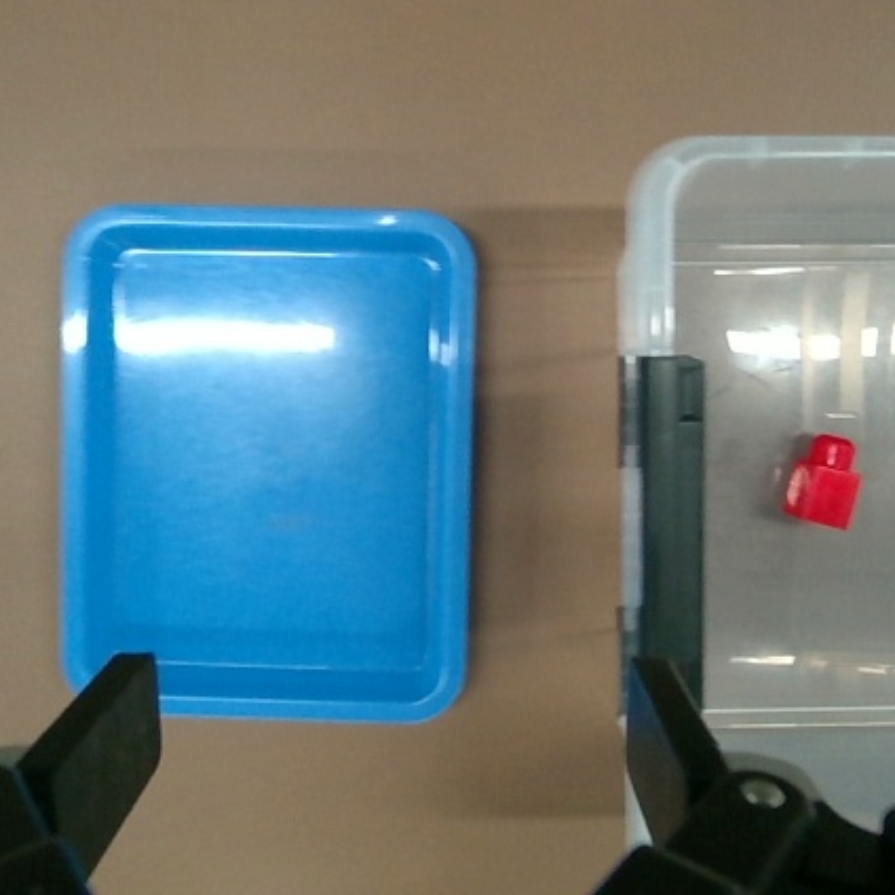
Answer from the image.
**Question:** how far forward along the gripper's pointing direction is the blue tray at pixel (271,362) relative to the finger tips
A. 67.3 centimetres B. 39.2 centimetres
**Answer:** B.

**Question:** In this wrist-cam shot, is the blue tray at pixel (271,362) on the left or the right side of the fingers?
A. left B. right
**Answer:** A.

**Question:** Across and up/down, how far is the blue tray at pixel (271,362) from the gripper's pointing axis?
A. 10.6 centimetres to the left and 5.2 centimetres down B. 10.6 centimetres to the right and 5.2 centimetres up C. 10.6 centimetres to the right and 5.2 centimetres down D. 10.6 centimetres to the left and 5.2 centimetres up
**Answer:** D.

